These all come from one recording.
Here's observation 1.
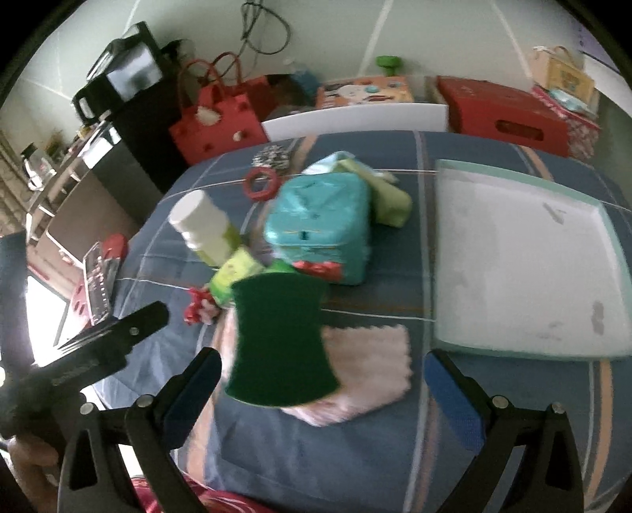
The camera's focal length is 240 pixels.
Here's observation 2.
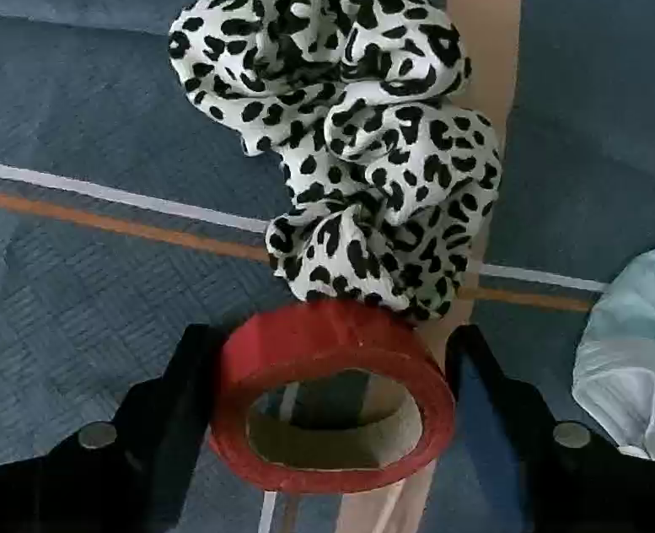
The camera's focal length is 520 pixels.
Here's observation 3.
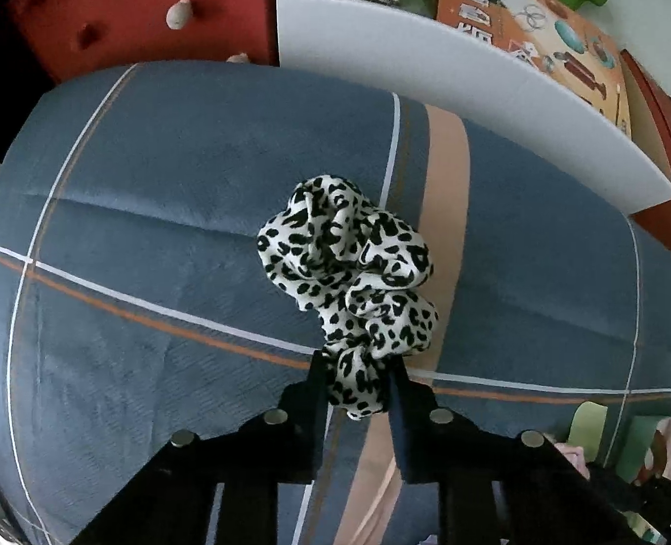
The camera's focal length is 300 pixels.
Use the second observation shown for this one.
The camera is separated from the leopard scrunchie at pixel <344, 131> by 4.1 inches.
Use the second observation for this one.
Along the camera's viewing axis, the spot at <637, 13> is 6.0 inches out.
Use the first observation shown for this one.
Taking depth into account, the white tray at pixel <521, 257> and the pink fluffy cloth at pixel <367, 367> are 8.0 inches apart.
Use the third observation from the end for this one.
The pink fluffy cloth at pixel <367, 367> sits 6.9 inches from the camera.
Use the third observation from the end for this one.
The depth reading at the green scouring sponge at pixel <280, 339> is 6.1 inches.
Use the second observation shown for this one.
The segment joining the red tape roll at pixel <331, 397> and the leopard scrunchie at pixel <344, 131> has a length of 2.7 inches.
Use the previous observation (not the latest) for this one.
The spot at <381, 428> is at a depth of 5.2 inches.
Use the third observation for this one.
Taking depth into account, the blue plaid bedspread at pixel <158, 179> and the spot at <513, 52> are 10.9 inches apart.
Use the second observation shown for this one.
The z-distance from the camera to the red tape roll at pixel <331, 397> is 5.3 inches.
